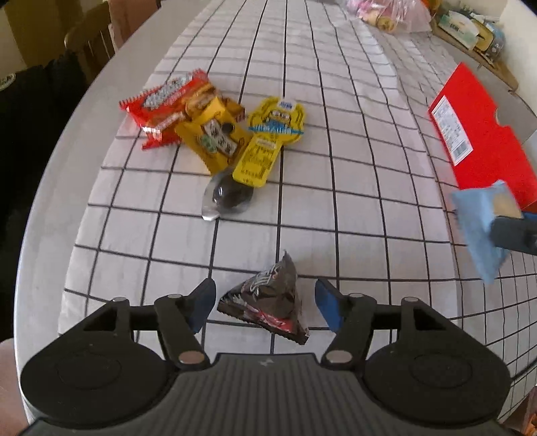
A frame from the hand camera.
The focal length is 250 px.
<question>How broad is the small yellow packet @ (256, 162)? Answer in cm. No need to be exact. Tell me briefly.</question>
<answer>The small yellow packet @ (256, 162) is approximately 3 centimeters in width.</answer>
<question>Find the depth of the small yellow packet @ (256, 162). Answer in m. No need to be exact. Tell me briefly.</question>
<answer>From the viewpoint of this photo, the small yellow packet @ (256, 162) is 0.20 meters away.</answer>
